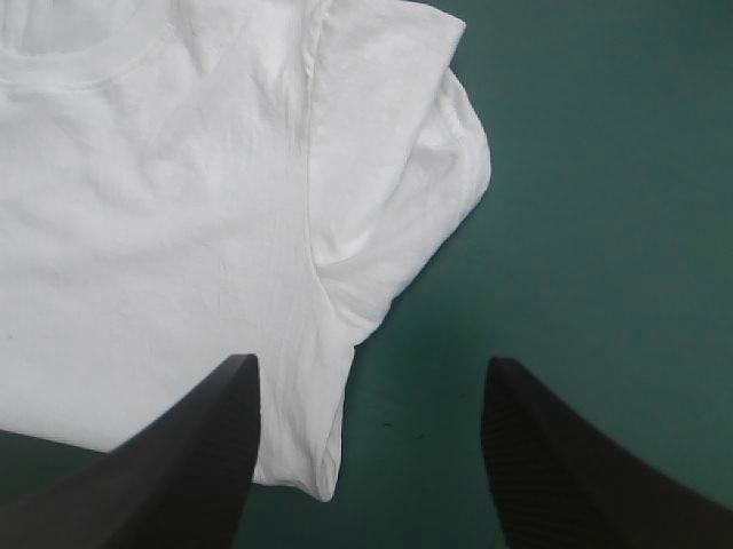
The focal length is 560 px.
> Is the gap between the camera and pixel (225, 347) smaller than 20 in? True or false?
true
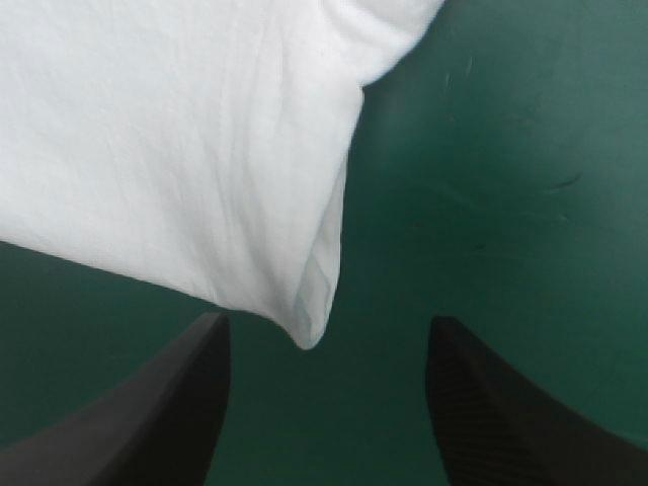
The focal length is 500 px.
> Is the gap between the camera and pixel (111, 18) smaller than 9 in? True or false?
true
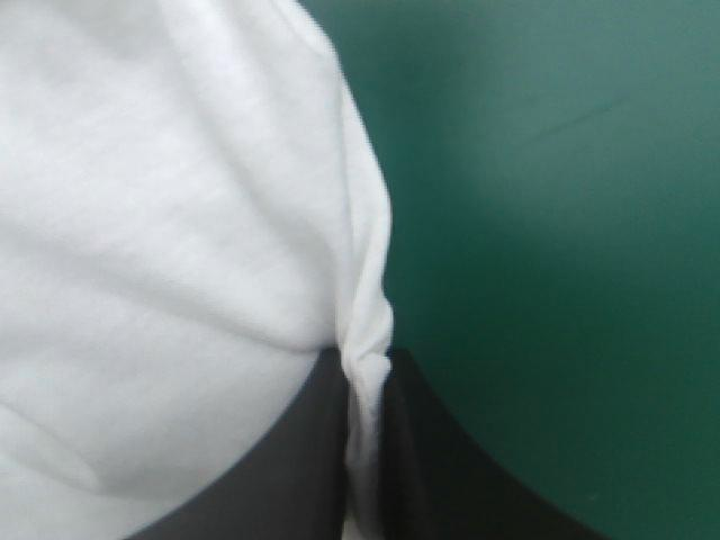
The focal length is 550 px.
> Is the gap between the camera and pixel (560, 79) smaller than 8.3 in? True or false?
true
